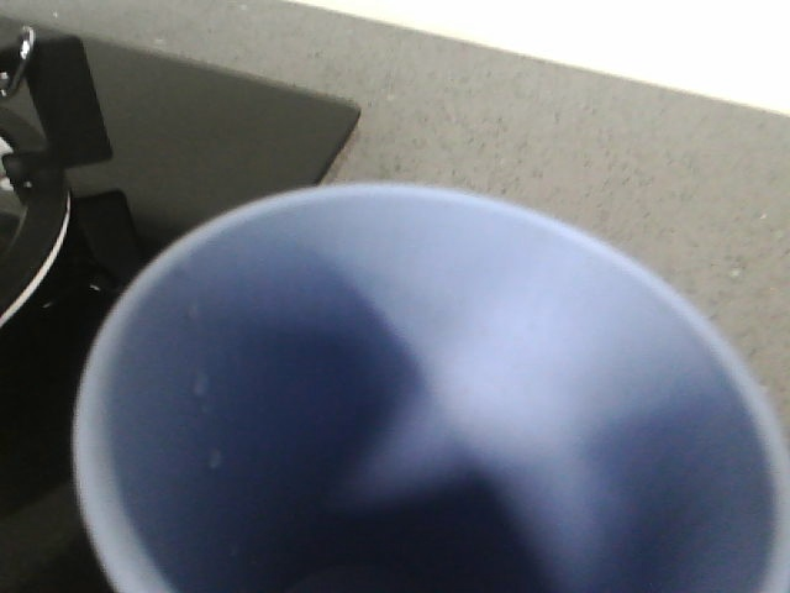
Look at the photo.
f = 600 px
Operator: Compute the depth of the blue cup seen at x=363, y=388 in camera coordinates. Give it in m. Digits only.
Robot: 0.120
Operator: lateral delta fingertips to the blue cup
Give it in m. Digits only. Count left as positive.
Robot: +0.008
